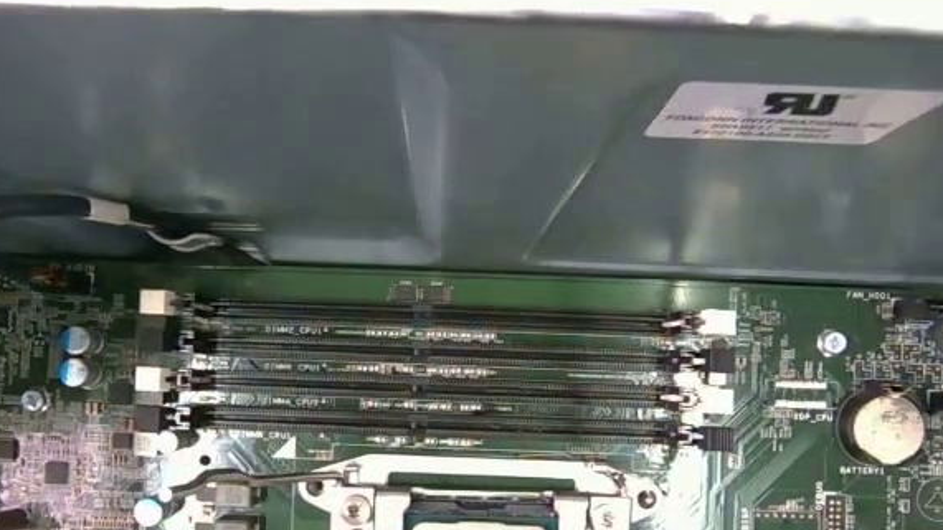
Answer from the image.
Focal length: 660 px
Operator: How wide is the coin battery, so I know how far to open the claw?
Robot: ~23mm
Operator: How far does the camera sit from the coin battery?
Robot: ~181mm
